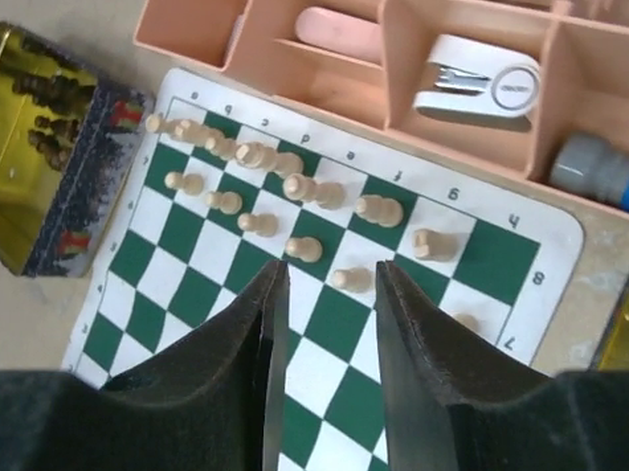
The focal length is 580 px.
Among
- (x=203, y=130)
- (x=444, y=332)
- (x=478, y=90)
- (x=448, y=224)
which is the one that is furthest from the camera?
(x=203, y=130)

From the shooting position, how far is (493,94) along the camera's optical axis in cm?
26.4

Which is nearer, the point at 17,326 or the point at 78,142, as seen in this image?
the point at 78,142

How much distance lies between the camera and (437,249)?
0.313 meters

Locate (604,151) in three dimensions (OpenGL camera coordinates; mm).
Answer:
(134, 39, -257)

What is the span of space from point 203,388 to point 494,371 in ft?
0.127

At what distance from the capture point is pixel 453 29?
0.275 meters

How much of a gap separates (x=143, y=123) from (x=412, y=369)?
421 mm

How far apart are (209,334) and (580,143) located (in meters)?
0.224

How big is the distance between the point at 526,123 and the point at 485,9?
0.057 meters

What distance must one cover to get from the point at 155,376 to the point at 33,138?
1.644 feet

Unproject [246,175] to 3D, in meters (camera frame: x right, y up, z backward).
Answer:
(-0.047, 0.042, -0.404)

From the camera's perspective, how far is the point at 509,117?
0.260 meters

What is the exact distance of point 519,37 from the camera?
251 millimetres

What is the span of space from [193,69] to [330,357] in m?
0.244

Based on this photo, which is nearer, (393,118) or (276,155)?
(393,118)

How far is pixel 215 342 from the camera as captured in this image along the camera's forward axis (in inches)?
3.63

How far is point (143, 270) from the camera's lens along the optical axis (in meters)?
0.450

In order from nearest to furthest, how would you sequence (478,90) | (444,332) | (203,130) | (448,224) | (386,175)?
(444,332)
(478,90)
(448,224)
(386,175)
(203,130)

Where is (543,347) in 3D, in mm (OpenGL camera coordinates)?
(118, -57, -292)

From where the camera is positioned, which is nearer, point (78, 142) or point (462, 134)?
point (462, 134)

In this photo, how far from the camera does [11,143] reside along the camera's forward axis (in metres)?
0.553

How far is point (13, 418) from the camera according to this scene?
34mm
